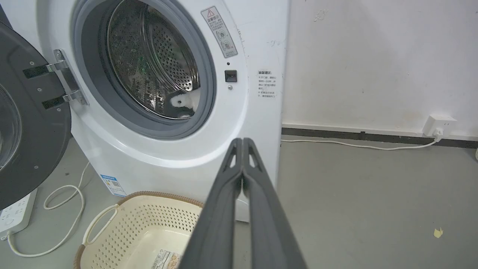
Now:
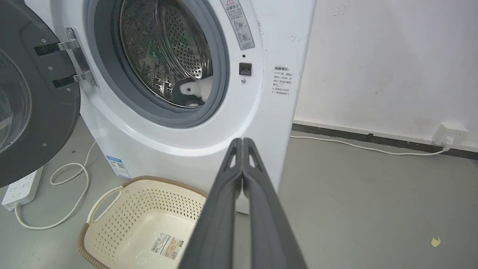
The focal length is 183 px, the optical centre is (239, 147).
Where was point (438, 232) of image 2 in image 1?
[439, 223]
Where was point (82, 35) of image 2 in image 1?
[70, 56]
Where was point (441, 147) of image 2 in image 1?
[432, 138]
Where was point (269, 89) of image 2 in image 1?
[255, 93]
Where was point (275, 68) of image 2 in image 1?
[258, 72]
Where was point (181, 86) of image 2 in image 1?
[172, 99]
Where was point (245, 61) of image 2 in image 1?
[230, 68]
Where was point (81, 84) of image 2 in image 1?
[71, 104]
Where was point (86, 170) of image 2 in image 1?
[80, 192]
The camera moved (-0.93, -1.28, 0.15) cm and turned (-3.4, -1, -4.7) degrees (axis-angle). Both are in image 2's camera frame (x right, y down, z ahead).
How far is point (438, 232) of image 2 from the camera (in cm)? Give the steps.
In image 1: (439, 223)
Lens distortion: too large to triangulate
Estimated depth ≈ 59.6 cm
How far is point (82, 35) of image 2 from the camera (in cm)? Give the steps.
In image 1: (70, 56)
Lens distortion: too large to triangulate
Estimated depth ≈ 44.0 cm
